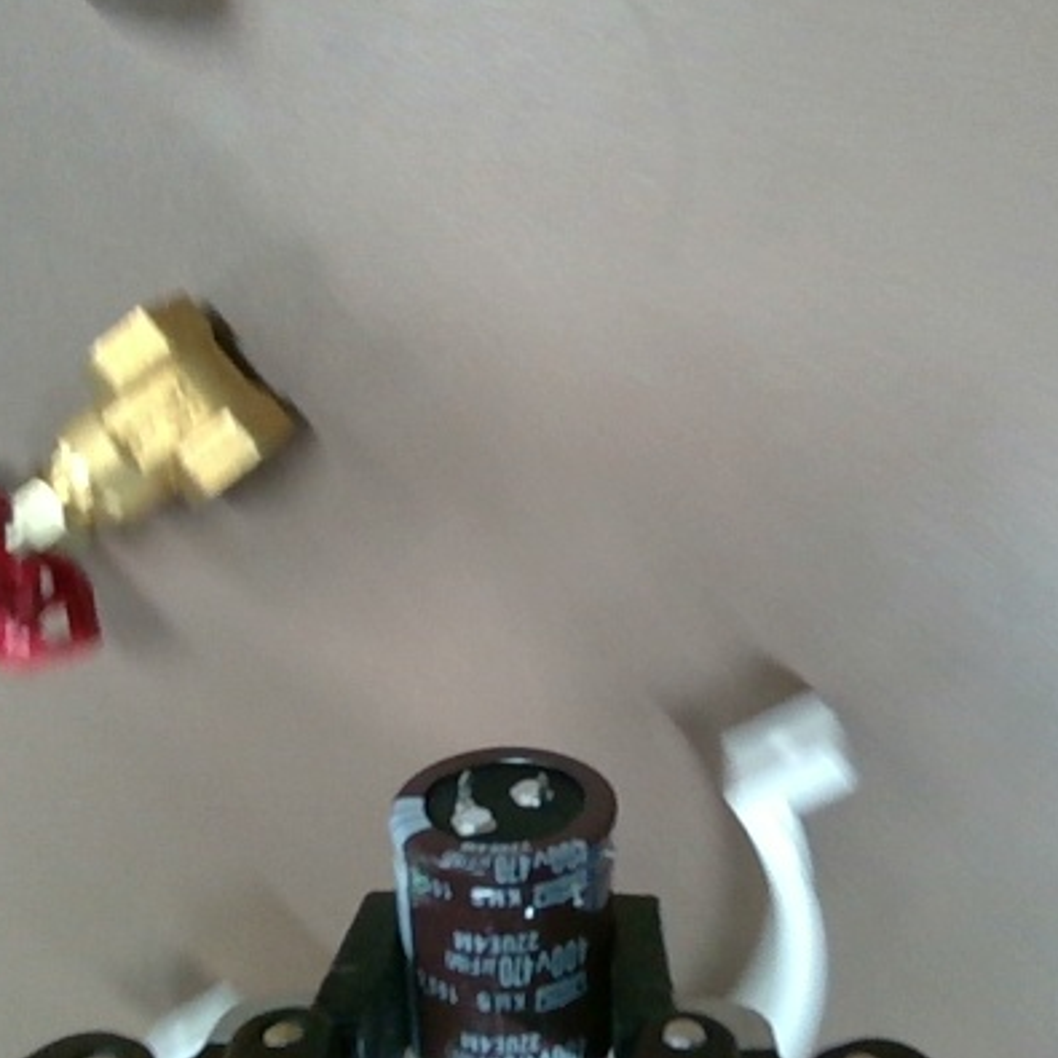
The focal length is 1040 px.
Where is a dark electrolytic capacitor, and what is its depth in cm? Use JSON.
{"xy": [502, 828], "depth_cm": 13.7}
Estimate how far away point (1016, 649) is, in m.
0.231
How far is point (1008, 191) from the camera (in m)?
0.197
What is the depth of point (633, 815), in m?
0.252
